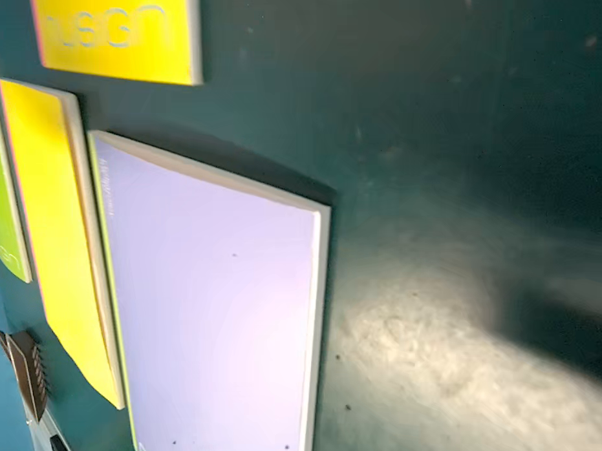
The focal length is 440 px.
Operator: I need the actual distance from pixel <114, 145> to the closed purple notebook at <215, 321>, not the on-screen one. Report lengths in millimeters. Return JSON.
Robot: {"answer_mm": 91}
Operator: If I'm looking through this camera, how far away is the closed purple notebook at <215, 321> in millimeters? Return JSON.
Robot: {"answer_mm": 172}
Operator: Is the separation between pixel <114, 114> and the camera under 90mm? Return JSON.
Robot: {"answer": false}
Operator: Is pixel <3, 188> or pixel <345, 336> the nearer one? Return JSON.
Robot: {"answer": "pixel <345, 336>"}
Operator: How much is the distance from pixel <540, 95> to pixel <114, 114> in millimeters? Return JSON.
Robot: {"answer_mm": 168}
